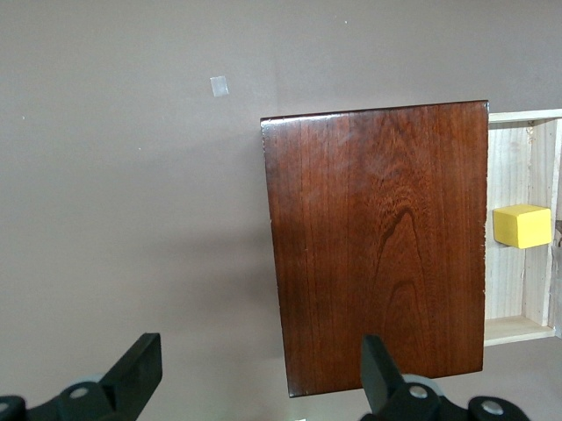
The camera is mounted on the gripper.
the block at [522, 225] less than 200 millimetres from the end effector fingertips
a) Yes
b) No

b)

